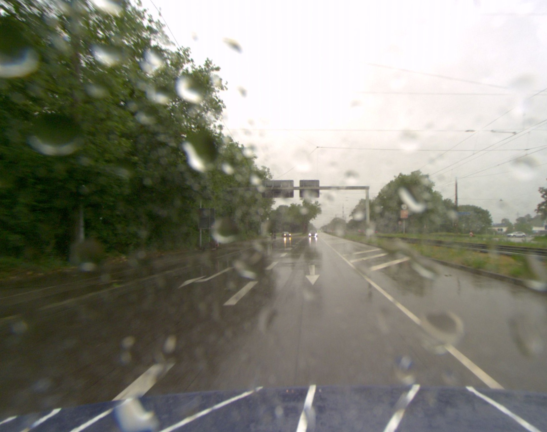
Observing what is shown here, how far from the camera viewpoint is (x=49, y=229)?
14164 mm

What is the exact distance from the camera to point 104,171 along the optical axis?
12.0 m

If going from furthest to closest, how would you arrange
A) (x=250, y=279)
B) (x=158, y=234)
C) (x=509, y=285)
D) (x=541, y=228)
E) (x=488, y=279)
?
1. (x=541, y=228)
2. (x=158, y=234)
3. (x=250, y=279)
4. (x=488, y=279)
5. (x=509, y=285)

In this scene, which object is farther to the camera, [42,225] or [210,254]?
[210,254]

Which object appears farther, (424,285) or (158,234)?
(158,234)

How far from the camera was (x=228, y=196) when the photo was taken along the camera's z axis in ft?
116

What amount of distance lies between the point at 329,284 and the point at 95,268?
10.0m

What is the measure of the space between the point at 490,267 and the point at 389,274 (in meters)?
3.40

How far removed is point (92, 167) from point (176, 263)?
20.0 ft

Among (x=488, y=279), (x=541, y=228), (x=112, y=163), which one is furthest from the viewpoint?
(x=541, y=228)

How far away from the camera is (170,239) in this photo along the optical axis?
21253 mm

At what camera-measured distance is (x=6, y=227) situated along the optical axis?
10.5 m

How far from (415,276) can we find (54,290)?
10867 mm

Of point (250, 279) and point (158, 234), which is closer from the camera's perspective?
point (250, 279)

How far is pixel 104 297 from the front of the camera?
330 inches

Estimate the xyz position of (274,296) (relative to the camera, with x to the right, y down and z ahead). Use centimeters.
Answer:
(9, 205, 774)

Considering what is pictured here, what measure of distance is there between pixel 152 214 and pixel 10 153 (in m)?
8.04

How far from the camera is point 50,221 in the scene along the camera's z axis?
1300 cm

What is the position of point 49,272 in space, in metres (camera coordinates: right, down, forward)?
(-7.64, 2.00, 11.75)

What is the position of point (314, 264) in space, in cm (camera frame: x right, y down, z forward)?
(206, 236, 1439)

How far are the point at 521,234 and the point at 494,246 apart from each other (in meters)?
68.3

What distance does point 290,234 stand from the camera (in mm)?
78040

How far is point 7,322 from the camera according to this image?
630cm
